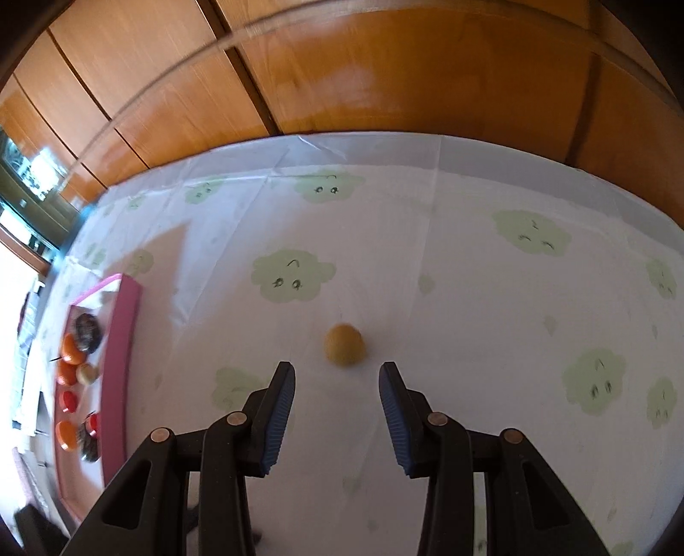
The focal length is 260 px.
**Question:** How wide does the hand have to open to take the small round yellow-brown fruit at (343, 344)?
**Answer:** About 2.3 cm.

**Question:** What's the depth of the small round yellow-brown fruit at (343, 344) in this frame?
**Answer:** Looks like 14.2 cm.

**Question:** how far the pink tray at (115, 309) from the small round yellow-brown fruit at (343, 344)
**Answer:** It comes to 22.7 cm.

